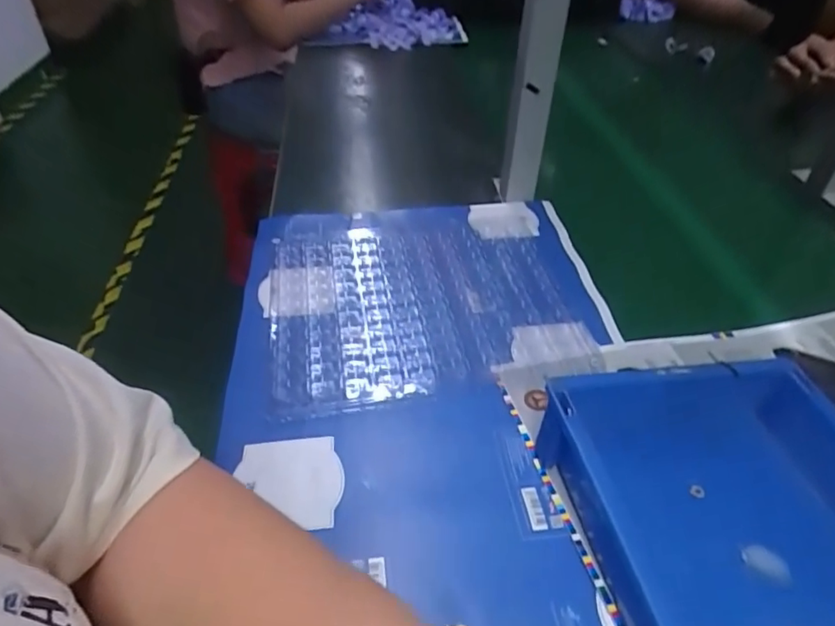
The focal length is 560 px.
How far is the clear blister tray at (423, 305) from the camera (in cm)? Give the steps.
Opposite edges: (269, 330), (582, 315)
Real size ≈ 32.6 cm
Size in the image = √((582 - 269)² + (330 - 315)²) = 313 px
Depth = focal length × real size / size in the image = 560 × 32.6 / 313 = 58.3 cm
